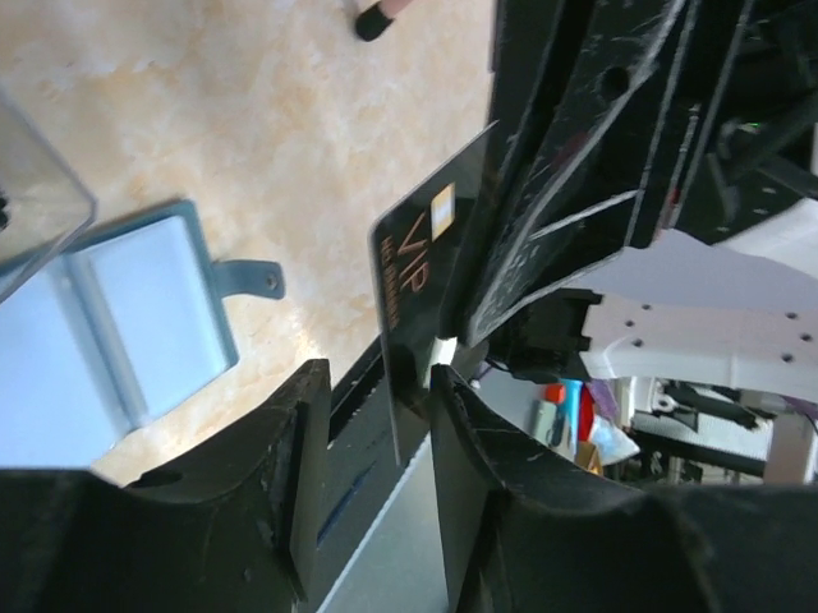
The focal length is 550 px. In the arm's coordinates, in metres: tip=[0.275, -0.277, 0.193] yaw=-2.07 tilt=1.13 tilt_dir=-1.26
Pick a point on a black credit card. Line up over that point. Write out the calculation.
Black credit card: at (416, 275)
Spot straight below the gripper: (375, 378)
Error right in the picture ~ -0.006 m, ignoring height (the point only appears right of the landing spot because of the viewpoint)
Error up in the picture ~ 0.029 m
Picture right, in the arm's axes = (cos(yaw), sin(yaw)) = (cos(-2.07), sin(-2.07)) = (-0.479, -0.878)
Picture up, in the arm's axes = (-sin(yaw), cos(yaw)) = (0.878, -0.479)
Move = error right * picture right + error up * picture up = -0.006 * (-0.479, -0.878) + 0.029 * (0.878, -0.479) = (0.028, -0.009) m
Goal = tip + move = (0.275, -0.277) + (0.028, -0.009) = (0.303, -0.286) m
Distance to move = sqrt(0.028**2 + (-0.009)**2) = 0.029 m
Lined up already (within 0.02 m)? 0.029 >= 0.02, so no
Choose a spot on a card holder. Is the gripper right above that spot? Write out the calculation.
Card holder: at (81, 332)
Spot straight below the gripper: (375, 378)
Error right in the picture ~ 0.013 m, ignoring height (the point only appears left of the landing spot because of the viewpoint)
Error up in the picture ~ -0.011 m, ignoring height (the point only appears above the landing spot because of the viewpoint)
Picture right, in the arm's axes = (cos(yaw), sin(yaw)) = (cos(-2.07), sin(-2.07)) = (-0.479, -0.878)
Picture up, in the arm's axes = (-sin(yaw), cos(yaw)) = (0.878, -0.479)
Move = error right * picture right + error up * picture up = 0.013 * (-0.479, -0.878) + (-0.011) * (0.878, -0.479) = (-0.016, -0.006) m
Goal = tip + move = (0.275, -0.277) + (-0.016, -0.006) = (0.259, -0.283) m
Distance to move = sqrt((-0.016)**2 + (-0.006)**2) = 0.017 m
Lined up (within 0.02 m)? 0.017 < 0.02, so yes
